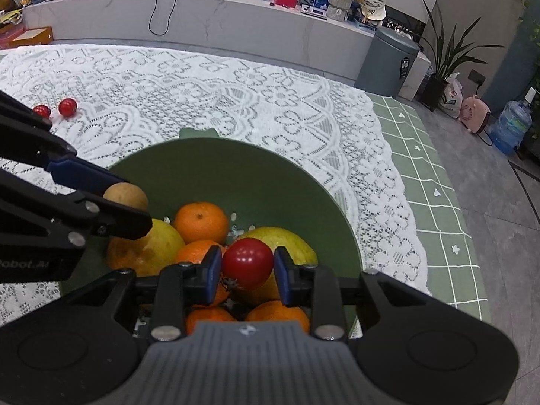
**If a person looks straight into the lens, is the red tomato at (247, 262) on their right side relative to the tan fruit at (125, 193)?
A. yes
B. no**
B

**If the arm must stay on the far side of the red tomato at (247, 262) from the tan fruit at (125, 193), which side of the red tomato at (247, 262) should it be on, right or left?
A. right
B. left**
A

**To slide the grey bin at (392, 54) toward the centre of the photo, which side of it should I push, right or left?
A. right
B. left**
A

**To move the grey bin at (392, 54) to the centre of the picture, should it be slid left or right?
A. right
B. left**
B

